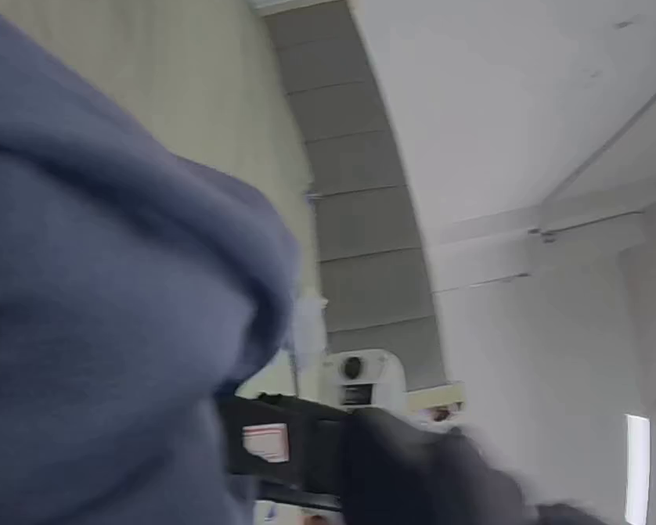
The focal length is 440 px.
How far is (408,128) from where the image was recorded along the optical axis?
241.9 cm

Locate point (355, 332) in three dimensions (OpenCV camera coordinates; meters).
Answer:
(0.065, 0.160, 1.025)

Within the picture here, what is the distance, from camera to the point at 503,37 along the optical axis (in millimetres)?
1734

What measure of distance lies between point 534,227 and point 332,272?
13.095ft

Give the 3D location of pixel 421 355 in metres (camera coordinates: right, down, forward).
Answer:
(0.220, 0.212, 1.016)

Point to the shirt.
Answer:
[56,307]

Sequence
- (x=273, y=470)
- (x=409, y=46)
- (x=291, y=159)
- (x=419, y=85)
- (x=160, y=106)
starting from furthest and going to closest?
(x=419, y=85) → (x=409, y=46) → (x=291, y=159) → (x=160, y=106) → (x=273, y=470)

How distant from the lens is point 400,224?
3.533 feet

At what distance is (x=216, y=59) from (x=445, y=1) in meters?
1.403

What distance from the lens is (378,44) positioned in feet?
5.355

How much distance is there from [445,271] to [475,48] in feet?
9.677

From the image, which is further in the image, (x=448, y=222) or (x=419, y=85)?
(x=448, y=222)

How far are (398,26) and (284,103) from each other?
79.0 centimetres

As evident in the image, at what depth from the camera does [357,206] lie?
3.554 feet

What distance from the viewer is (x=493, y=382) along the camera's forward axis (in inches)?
167.29

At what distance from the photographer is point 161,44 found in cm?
22.9

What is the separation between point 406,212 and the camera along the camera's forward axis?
108.4cm

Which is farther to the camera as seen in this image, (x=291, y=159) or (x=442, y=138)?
(x=442, y=138)
